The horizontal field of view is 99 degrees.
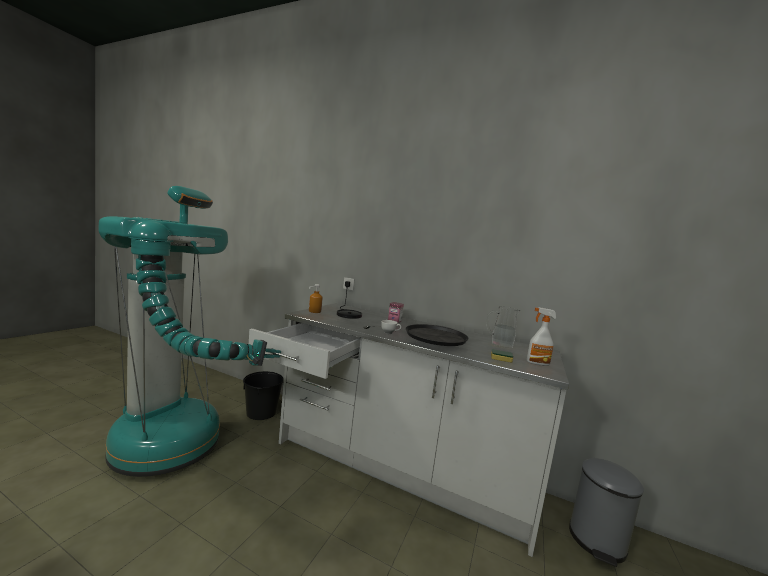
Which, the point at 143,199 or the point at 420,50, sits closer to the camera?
the point at 420,50

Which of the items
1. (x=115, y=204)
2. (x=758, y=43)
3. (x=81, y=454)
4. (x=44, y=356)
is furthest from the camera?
(x=115, y=204)

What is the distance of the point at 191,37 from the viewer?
2.85 meters

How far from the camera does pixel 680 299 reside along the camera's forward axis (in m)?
1.63

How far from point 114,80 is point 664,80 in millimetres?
4583

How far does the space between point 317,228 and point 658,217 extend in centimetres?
204.5

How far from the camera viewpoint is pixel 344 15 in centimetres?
225.0

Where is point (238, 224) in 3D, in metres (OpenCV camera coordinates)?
(-1.235, -0.539, 2.792)

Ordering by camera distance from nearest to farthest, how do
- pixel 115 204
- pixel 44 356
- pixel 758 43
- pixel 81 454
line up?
pixel 758 43 → pixel 81 454 → pixel 44 356 → pixel 115 204

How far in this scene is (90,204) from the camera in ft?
11.82

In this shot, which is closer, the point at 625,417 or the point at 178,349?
the point at 178,349

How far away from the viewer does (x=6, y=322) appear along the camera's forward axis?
3.16 meters

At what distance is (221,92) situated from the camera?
9.053ft

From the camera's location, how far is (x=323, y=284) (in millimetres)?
2484

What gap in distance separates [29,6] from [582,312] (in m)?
5.02

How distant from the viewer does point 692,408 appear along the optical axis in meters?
1.64

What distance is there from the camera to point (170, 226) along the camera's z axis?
162.7 cm

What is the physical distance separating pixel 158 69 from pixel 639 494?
183.99 inches

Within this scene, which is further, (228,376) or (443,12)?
(228,376)

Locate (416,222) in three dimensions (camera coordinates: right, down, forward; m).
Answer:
(0.212, -0.428, 2.150)

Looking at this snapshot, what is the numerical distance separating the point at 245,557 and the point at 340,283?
5.197 ft

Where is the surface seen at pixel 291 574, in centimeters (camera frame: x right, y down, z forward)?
(-36.8, 113.9, 130.8)

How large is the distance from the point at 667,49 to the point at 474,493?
2332 mm
